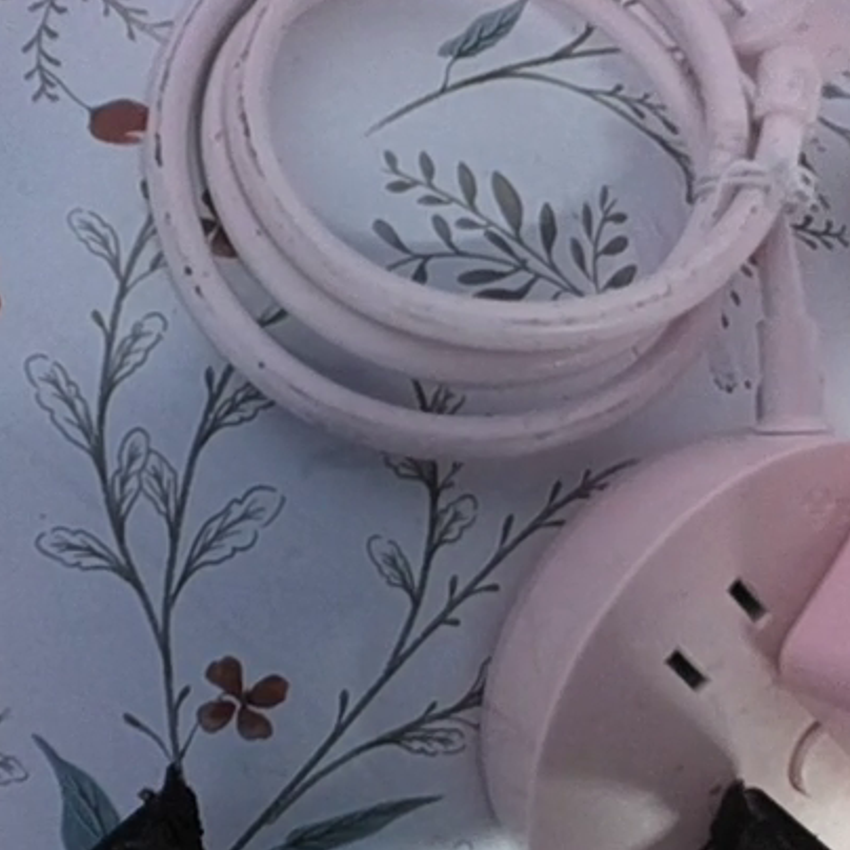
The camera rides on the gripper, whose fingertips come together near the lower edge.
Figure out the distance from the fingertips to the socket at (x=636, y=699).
About 3.2 centimeters
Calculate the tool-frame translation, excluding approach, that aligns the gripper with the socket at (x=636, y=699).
Right 2.4 centimeters, up 2.1 centimeters
